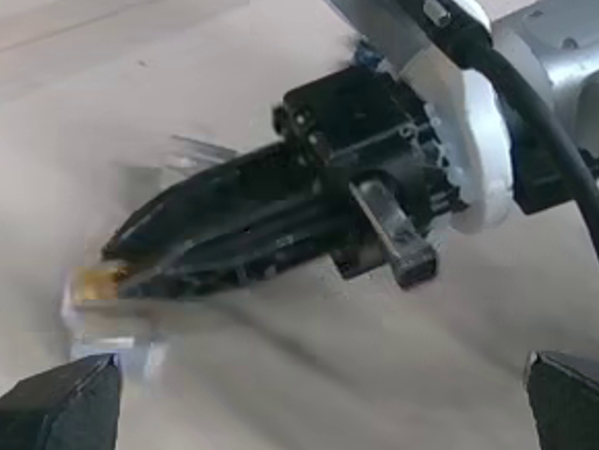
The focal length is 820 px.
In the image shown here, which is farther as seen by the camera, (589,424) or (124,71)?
(124,71)

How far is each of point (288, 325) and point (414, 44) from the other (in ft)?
0.35

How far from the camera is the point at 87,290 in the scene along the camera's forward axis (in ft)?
0.83

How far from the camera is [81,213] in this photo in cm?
30.4

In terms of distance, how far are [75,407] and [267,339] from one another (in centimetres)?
20.5

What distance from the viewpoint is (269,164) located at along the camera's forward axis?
0.832ft

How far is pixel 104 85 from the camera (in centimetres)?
38.1

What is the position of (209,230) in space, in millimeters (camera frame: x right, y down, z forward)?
(-27, 2, 247)

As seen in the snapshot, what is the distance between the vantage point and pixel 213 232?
0.25 meters

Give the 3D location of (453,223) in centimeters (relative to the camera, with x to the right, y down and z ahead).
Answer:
(4.7, 0.0, 25.9)

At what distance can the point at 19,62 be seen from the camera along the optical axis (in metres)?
0.37

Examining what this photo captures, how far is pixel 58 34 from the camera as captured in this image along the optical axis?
15.91 inches

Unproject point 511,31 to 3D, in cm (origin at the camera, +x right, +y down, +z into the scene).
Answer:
(6.5, -5.9, 26.6)

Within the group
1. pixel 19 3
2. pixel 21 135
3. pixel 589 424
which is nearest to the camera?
pixel 589 424

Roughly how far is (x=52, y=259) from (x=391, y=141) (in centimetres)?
12.4

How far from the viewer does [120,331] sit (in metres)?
0.26

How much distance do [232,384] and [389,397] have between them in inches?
2.21

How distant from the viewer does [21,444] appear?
0.230 ft

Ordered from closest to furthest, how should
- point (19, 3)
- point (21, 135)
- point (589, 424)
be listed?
point (589, 424) < point (21, 135) < point (19, 3)

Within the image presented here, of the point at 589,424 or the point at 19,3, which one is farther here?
the point at 19,3

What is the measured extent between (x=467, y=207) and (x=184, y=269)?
86 mm

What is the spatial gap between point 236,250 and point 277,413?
0.182ft
